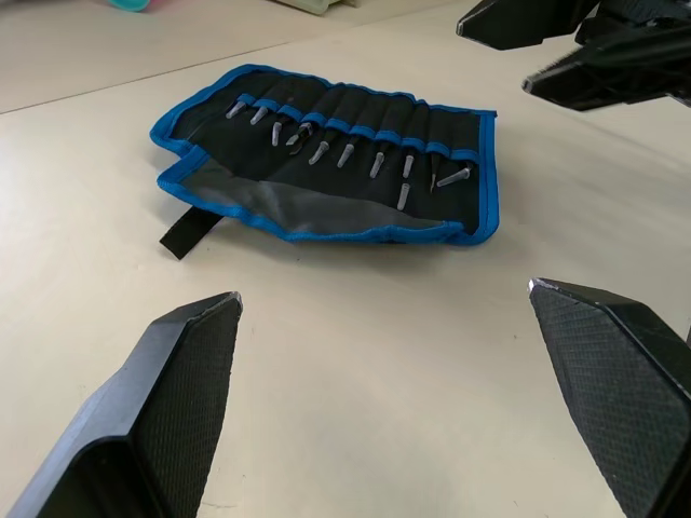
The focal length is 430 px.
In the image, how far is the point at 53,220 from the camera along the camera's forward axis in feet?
0.664

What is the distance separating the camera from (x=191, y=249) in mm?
202

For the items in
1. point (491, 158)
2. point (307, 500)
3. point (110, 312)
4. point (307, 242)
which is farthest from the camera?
point (491, 158)

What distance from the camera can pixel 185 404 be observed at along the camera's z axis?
0.070 meters

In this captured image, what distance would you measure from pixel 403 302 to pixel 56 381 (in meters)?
0.140

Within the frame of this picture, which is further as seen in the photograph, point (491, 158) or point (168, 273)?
point (491, 158)

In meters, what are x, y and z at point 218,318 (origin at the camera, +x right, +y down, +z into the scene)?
(-0.026, 0.012, 0.086)

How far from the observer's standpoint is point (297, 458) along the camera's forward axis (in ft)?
0.468

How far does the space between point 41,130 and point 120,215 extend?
10.0 centimetres

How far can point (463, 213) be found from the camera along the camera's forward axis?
0.243 meters

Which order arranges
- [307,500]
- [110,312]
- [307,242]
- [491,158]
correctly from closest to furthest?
1. [307,500]
2. [110,312]
3. [307,242]
4. [491,158]

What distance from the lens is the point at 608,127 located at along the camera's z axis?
1.209 ft

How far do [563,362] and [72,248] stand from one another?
0.201 meters

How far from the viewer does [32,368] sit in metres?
0.151

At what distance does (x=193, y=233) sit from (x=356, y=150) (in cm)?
11.8

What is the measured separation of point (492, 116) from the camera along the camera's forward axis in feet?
1.051

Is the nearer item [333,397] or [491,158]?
[333,397]

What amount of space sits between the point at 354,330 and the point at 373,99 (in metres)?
0.204

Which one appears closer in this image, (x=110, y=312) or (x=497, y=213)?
(x=110, y=312)

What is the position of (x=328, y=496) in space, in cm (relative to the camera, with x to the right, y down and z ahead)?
(-0.6, 7.7, 13.6)

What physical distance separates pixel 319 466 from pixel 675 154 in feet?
1.255

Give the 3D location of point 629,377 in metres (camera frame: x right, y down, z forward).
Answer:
(0.045, 0.019, 0.067)

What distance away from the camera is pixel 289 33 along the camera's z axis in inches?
16.31
